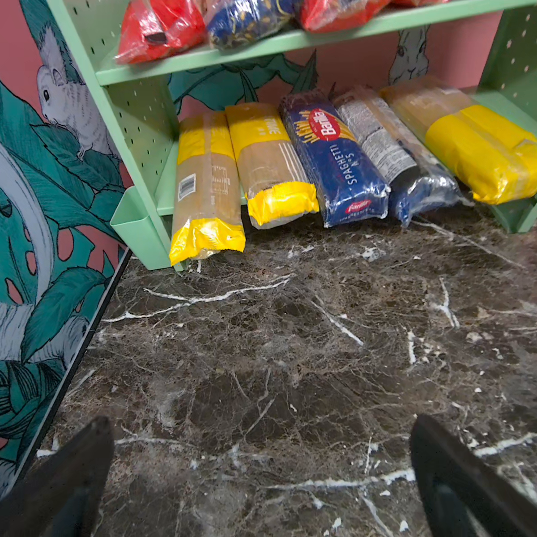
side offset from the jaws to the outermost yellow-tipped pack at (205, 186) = left: 5.7 cm
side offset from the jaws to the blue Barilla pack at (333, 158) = right: 8.4 cm
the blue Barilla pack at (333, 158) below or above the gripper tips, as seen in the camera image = above
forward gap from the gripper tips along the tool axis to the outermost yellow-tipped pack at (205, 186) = 28.2 cm
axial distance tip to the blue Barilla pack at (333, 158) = 27.5 cm
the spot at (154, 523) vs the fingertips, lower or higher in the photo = lower
